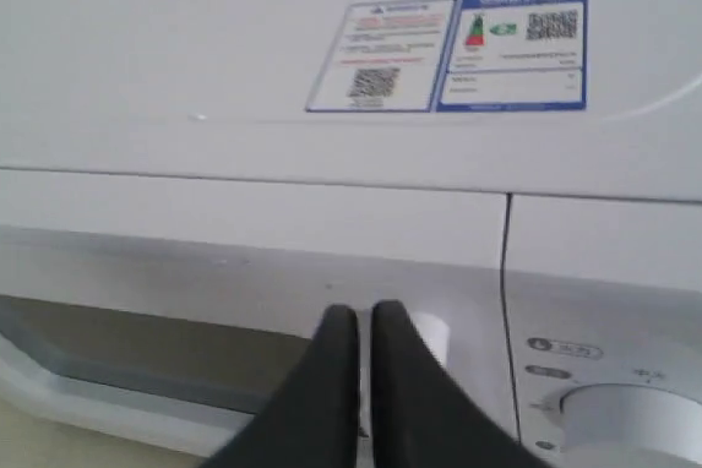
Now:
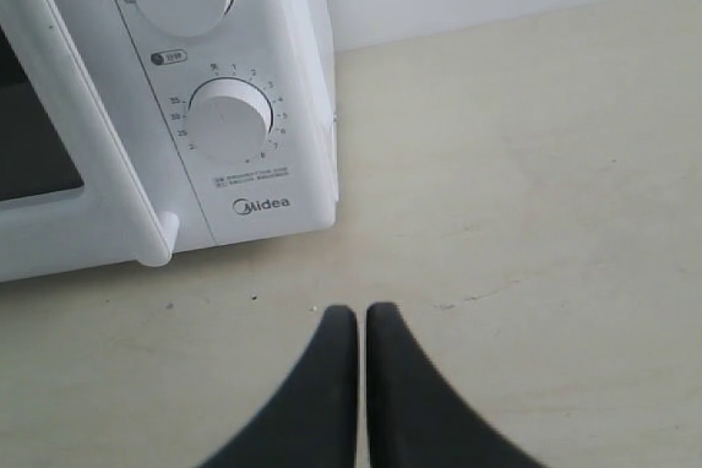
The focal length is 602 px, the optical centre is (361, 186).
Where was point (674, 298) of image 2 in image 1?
out of view
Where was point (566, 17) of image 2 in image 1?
out of view
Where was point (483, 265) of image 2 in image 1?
out of view
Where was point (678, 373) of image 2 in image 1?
out of view
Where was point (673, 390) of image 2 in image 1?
out of view
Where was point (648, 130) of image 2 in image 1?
out of view
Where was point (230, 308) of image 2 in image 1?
out of view
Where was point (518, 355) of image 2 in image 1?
out of view
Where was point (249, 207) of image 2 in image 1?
out of view
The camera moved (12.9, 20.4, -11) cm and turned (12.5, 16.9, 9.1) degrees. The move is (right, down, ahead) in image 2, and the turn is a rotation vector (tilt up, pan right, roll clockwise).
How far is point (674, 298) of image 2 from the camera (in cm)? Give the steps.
Match in image 1: out of view, so can't triangulate
Estimated depth ≈ 33.1 cm
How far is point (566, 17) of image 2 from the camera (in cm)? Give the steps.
Match in image 1: out of view, so can't triangulate
Estimated depth ≈ 65.4 cm
